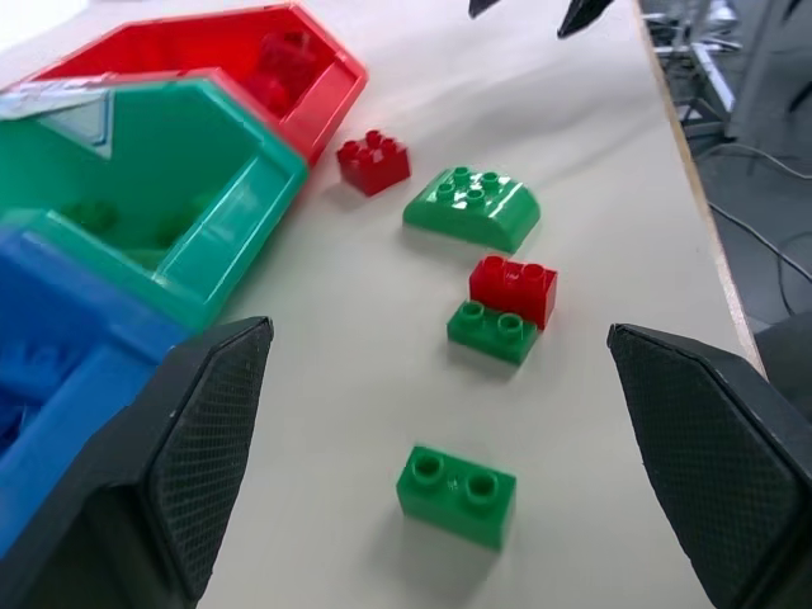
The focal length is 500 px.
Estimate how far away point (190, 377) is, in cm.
7.0
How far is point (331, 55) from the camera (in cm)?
33.7
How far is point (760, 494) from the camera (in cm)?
6.1
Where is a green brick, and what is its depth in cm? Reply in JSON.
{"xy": [500, 335], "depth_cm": 19.5}
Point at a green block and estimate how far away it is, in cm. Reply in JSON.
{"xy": [463, 497], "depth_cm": 14.5}
